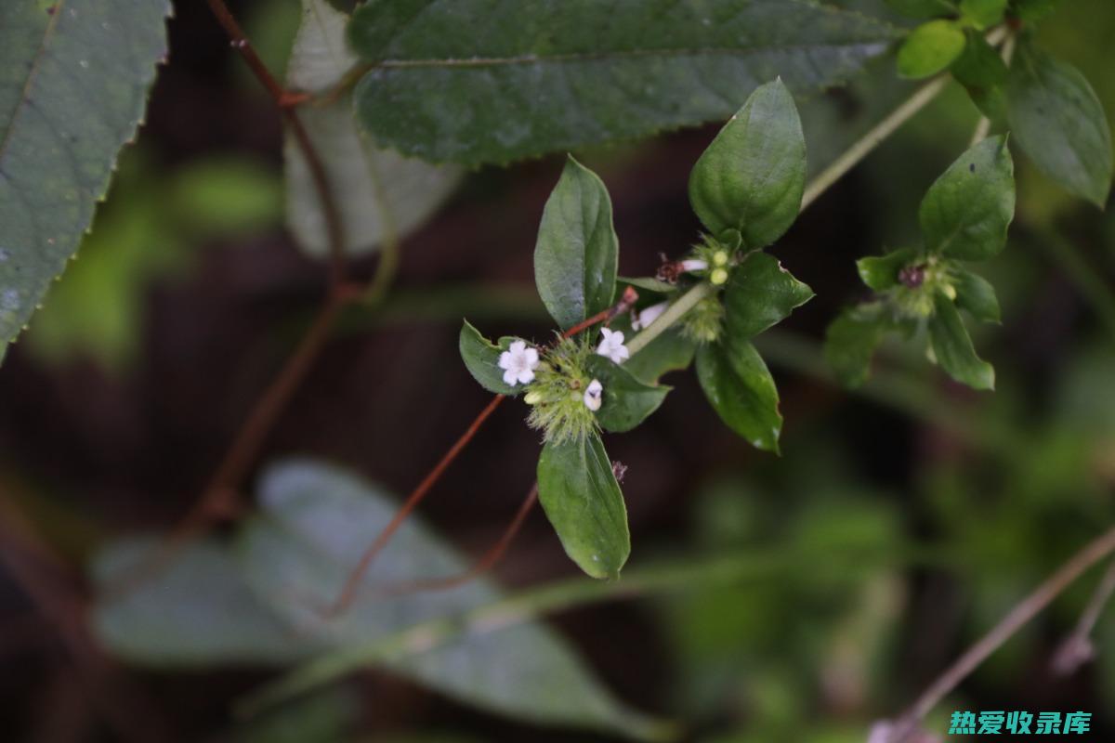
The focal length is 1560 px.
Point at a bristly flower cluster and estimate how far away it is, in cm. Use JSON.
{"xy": [562, 393], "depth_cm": 23.6}
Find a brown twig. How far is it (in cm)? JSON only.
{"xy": [446, 462], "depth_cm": 26.6}
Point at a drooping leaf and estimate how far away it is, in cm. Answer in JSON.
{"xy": [458, 665], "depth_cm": 34.1}
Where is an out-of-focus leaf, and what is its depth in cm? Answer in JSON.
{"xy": [189, 609], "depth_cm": 38.8}
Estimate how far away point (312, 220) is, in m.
0.305
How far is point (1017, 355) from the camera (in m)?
0.419
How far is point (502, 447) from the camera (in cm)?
48.3
